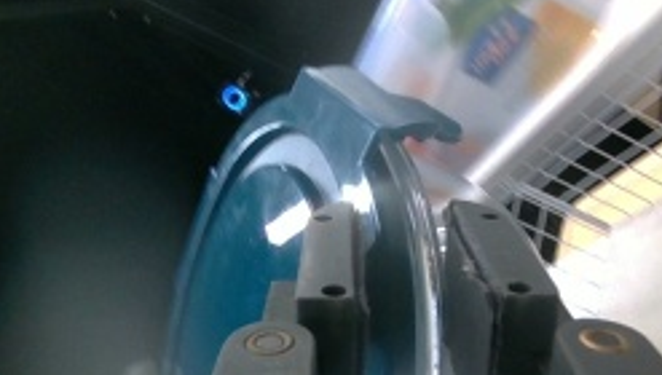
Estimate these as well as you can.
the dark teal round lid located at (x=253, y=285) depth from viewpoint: 21.5 cm
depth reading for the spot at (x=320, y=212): 11.1 cm
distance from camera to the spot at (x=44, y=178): 144.9 cm
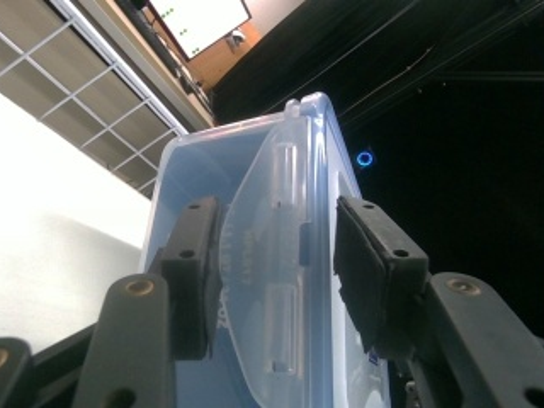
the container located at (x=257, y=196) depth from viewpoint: 11.7 cm
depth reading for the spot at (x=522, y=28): 124.0 cm
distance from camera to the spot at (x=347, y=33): 161.3 cm
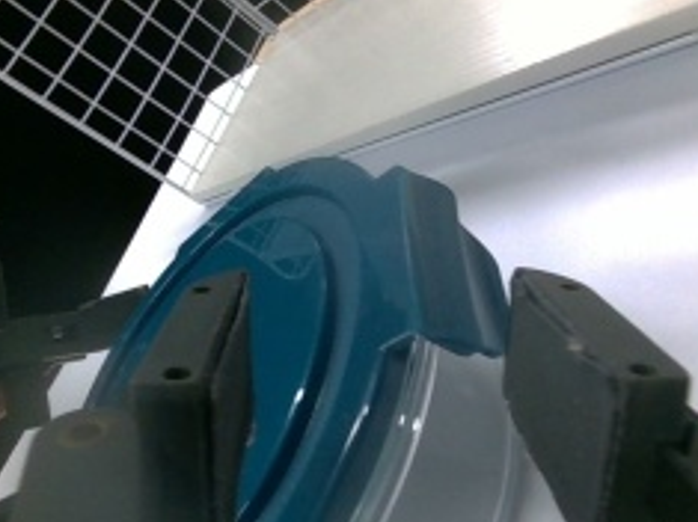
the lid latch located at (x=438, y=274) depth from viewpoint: 10.8 cm
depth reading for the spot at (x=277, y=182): 18.8 cm
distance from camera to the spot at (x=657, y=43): 19.7 cm
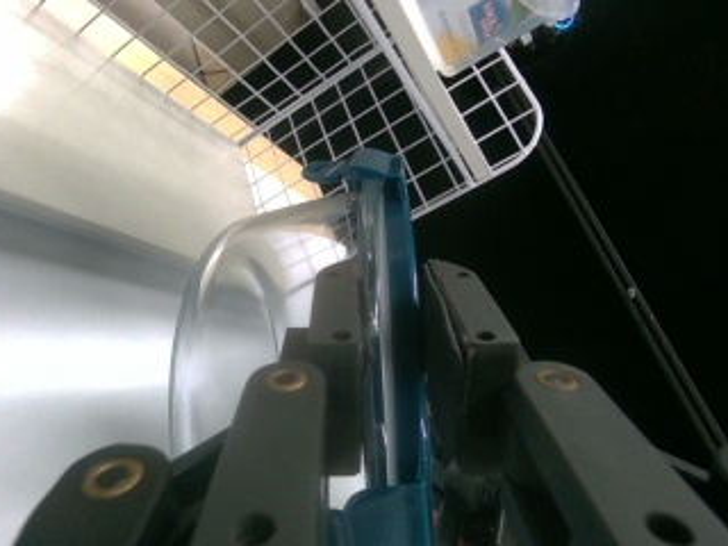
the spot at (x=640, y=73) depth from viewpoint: 117.8 cm
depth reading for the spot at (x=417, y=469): 9.2 cm
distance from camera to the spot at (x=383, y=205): 11.1 cm
